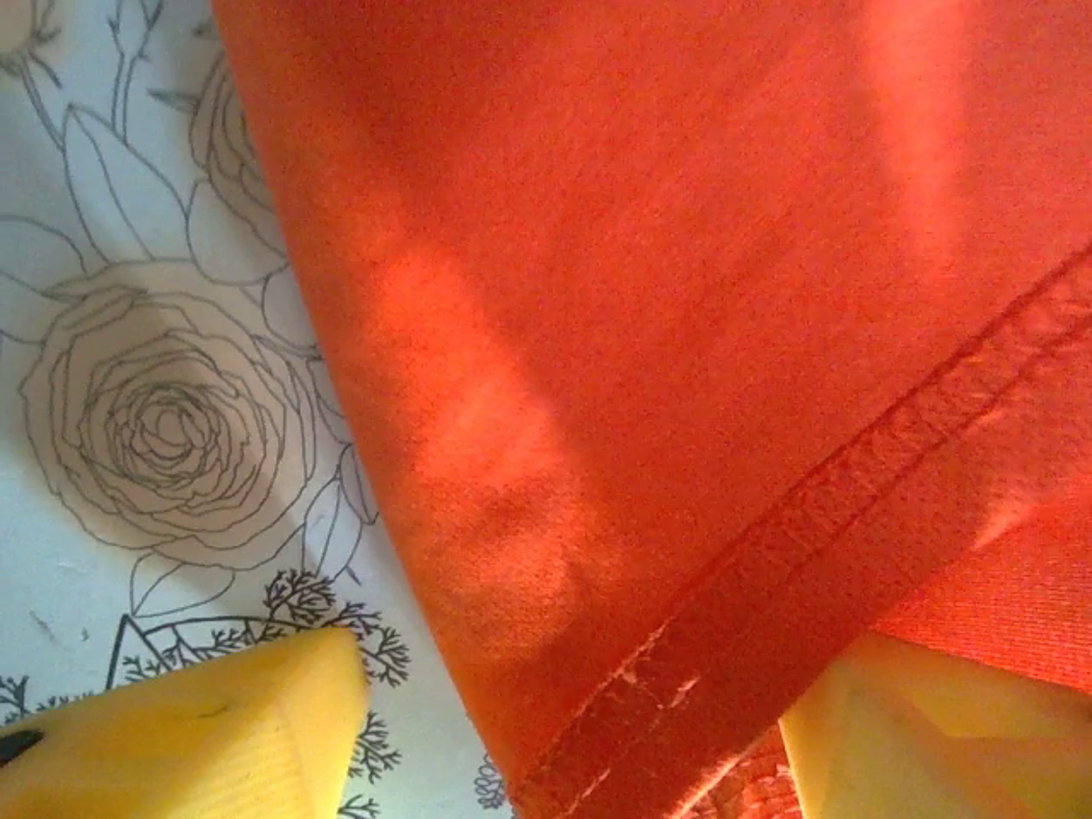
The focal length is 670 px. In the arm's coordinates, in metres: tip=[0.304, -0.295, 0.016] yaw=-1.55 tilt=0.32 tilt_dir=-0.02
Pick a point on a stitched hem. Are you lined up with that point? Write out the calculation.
Stitched hem: at (654, 737)
Spot straight below the gripper: (564, 653)
Offset right in the picture ≈ 0.011 m
Offset up in the picture ≈ -0.005 m
Picture right, in the arm's axes = (cos(yaw), sin(yaw)) = (cos(-1.55), sin(-1.55)) = (0.021, -1.000)
Picture up, in the arm's axes = (-sin(yaw), cos(yaw)) = (1.000, 0.021)
Move = offset right * picture right + offset up * picture up = 0.011 * (0.021, -1.000) + (-0.005) * (1.000, 0.021) = (-0.005, -0.011) m
New position = tip + move = (0.304, -0.295) + (-0.005, -0.011) = (0.299, -0.306) m
Length of the move = sqrt((-0.005)^2 + (-0.011)^2) = 0.012 m
Lined up (within 0.02 m)? 0.012 < 0.02, so yes
